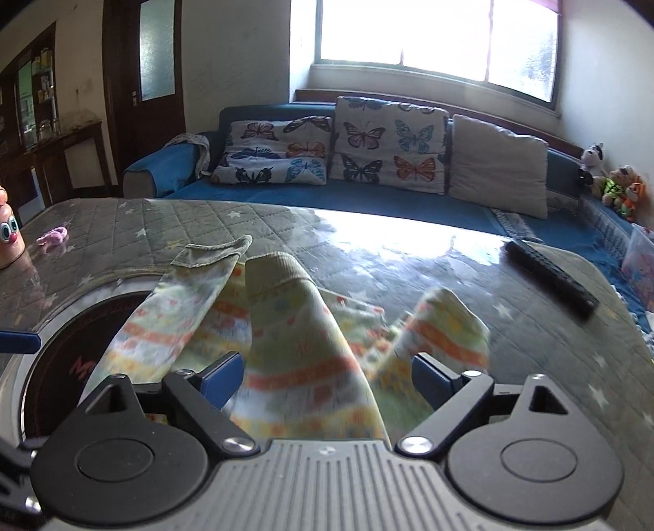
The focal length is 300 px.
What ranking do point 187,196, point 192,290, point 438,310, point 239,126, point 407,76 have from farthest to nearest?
point 407,76 → point 239,126 → point 187,196 → point 192,290 → point 438,310

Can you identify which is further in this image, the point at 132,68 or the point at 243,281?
the point at 132,68

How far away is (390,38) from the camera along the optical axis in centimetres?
179.4

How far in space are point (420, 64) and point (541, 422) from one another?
8.690ft

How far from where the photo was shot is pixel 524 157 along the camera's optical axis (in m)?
1.281

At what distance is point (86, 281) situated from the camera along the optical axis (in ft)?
0.966

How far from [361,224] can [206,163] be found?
142.2 cm

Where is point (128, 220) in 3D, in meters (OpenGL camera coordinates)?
(-0.333, 0.106, -0.424)

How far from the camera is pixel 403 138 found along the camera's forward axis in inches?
54.95

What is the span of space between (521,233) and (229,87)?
186.8cm

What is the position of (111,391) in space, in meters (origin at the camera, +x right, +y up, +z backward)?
(-0.066, -0.033, -0.072)

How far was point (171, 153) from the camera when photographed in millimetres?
1296

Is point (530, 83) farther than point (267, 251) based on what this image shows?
Yes

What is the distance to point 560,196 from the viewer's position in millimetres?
1348

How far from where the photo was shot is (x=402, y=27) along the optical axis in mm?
1712

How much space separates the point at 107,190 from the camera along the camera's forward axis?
85.82 inches

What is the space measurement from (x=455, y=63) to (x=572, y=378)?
2.565 m
